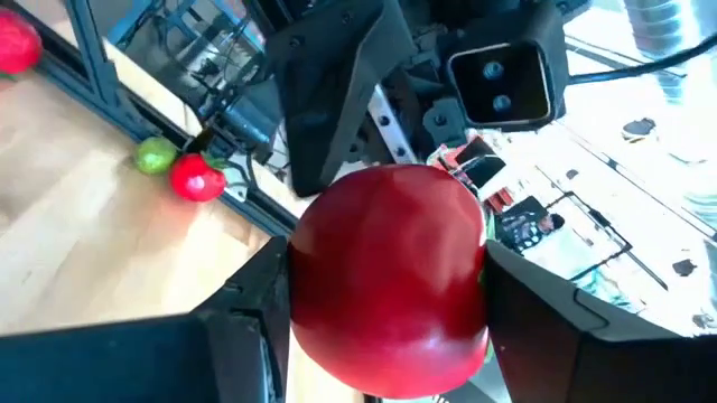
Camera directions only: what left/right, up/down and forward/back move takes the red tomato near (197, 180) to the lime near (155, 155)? 5.0 cm to the left / 3.3 cm up / 1.4 cm back
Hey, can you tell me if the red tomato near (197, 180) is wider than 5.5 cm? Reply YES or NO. YES
